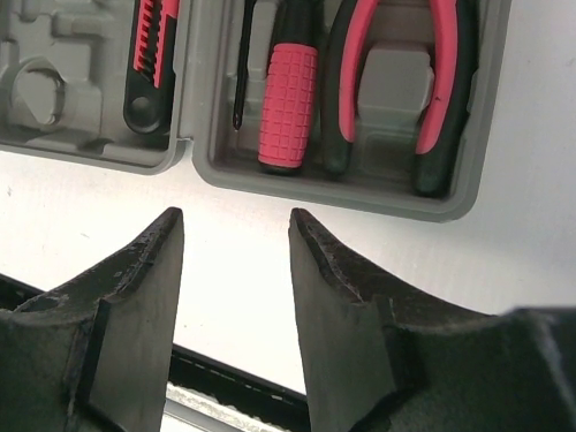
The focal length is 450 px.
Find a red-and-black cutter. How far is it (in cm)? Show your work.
Pixel: (151, 76)
Opposite edges: (135, 9), (177, 13)
Size in the image = √((177 − 135)² + (13 − 9)²) = 42 px
Real size ≈ 2.1 cm
Depth = focal length × real size ÷ size in the image = 450 × 2.1 ÷ 42 = 22.5 cm
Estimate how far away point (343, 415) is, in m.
0.075
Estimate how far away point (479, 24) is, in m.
0.173
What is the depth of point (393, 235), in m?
0.209
